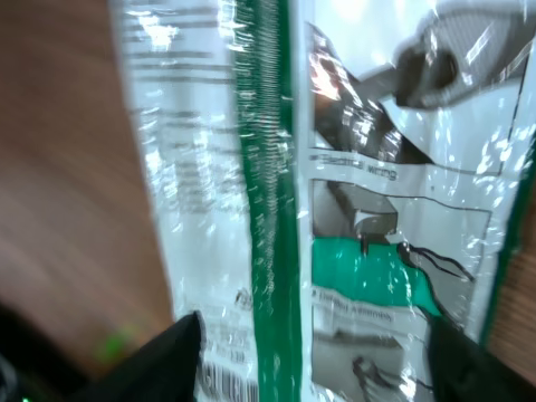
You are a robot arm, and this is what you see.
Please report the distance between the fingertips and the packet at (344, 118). About 5.7 cm.
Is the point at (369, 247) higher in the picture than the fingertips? Yes.
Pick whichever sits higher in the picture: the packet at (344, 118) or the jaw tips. The packet at (344, 118).
